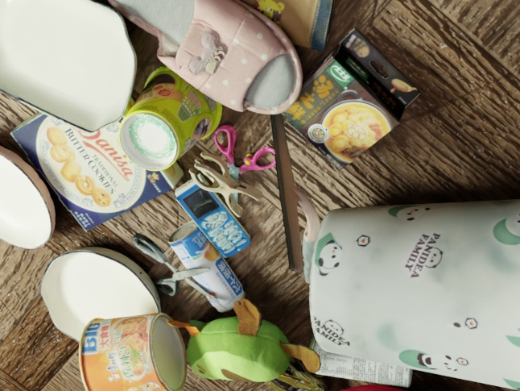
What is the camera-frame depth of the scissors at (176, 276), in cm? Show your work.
Edge pixels: (132, 237), (231, 308)
Actual size across the view ≈ 17.7 cm
Apparent size = √((231 - 132)² + (308 - 237)²) = 122 px
Focal length ≈ 740 px
Depth = focal length · actual size / apparent size = 740 · 17.7 / 122 = 107.4 cm
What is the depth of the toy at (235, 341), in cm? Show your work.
Edge pixels: (168, 321), (319, 367)
Actual size across the view ≈ 22.6 cm
Apparent size = √((319 - 168)² + (367 - 321)²) = 158 px
Depth = focal length · actual size / apparent size = 740 · 22.6 / 158 = 105.8 cm
